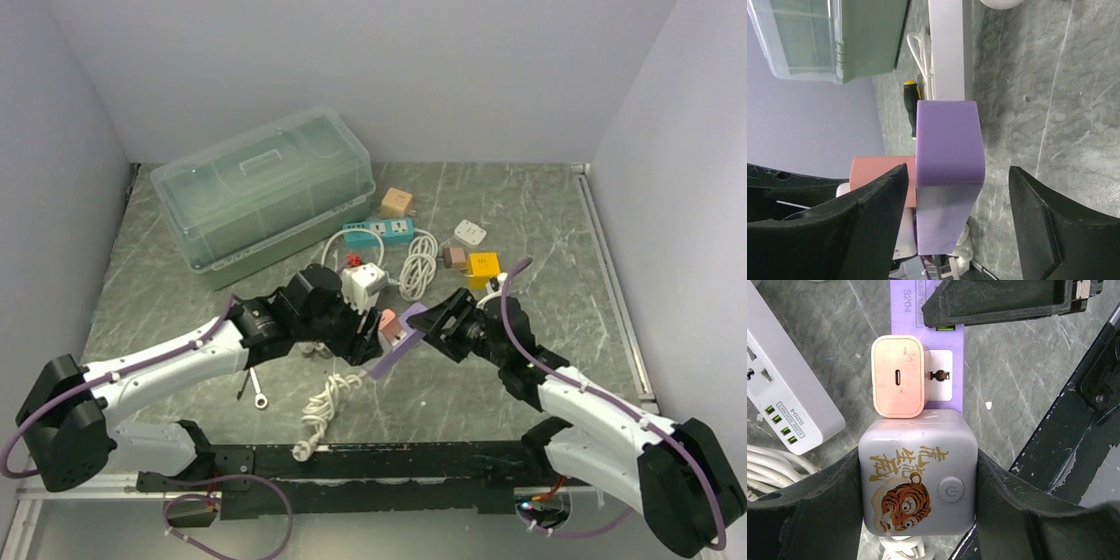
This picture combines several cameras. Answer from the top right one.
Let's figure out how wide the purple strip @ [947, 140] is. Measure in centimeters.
3.2 centimeters
